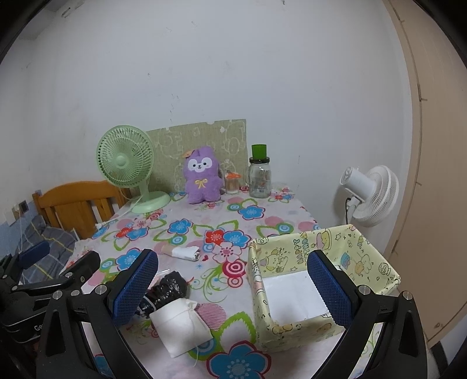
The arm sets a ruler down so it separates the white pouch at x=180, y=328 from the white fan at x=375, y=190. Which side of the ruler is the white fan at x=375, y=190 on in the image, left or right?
right
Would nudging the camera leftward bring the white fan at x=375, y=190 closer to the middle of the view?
no
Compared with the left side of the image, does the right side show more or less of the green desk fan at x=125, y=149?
less
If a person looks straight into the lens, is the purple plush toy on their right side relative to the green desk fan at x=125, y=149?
no
